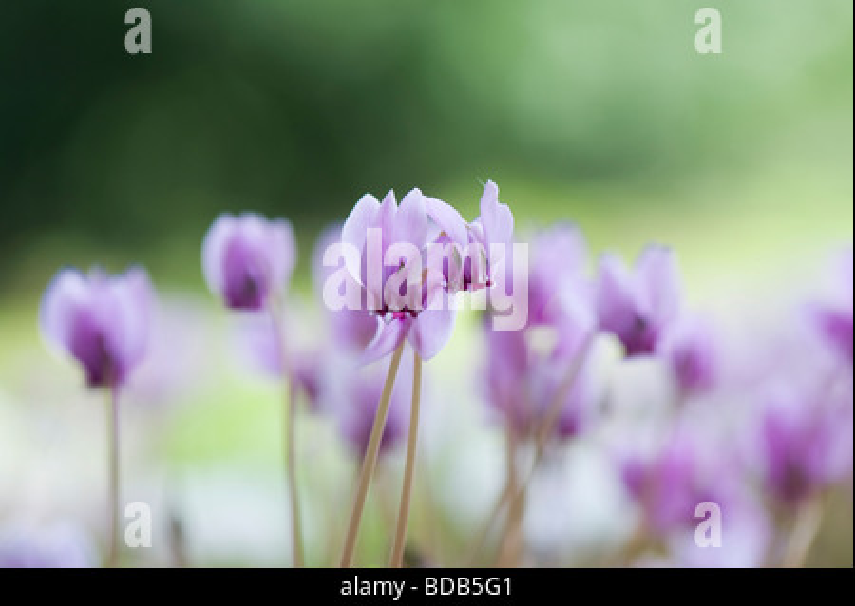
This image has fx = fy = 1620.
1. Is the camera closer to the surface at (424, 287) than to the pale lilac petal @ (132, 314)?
Yes.
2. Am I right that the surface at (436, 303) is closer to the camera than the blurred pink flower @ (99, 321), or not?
Yes.
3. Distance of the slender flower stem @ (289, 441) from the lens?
About 27.8 cm.
